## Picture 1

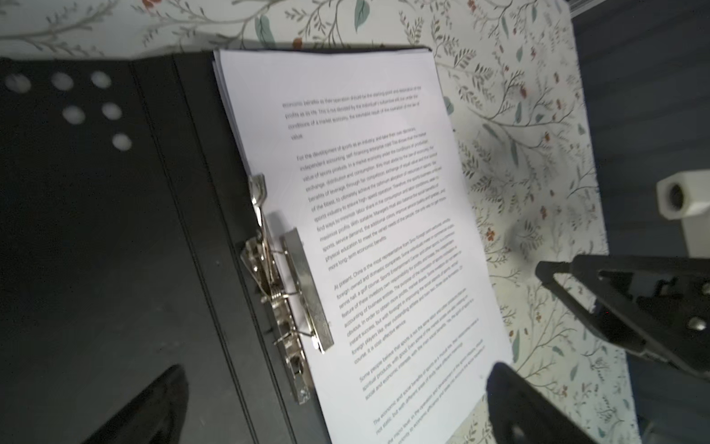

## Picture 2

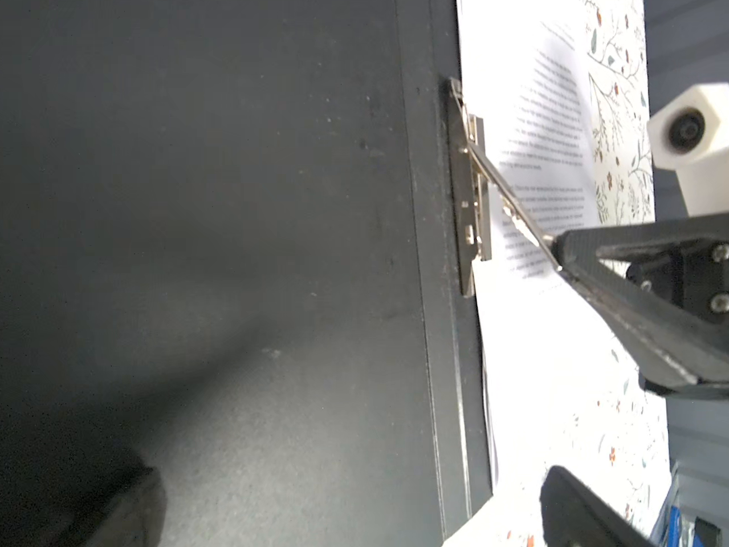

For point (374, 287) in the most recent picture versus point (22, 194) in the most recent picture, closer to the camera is point (22, 194) in the most recent picture.
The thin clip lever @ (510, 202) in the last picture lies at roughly 8 in from the camera.
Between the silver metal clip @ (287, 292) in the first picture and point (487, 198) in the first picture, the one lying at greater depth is point (487, 198) in the first picture.
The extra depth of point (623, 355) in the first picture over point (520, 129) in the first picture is 5 in.
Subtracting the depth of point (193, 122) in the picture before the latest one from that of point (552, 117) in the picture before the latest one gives 11 in.
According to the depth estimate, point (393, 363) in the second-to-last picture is 10 in from the camera.
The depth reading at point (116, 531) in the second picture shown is 3 in.
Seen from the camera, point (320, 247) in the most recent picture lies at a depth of 5 in.
